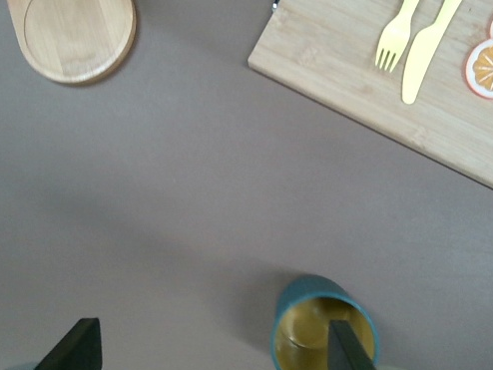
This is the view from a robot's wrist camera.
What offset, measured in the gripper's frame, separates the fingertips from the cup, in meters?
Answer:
right: 0.061 m, down: 0.098 m, forward: 0.155 m
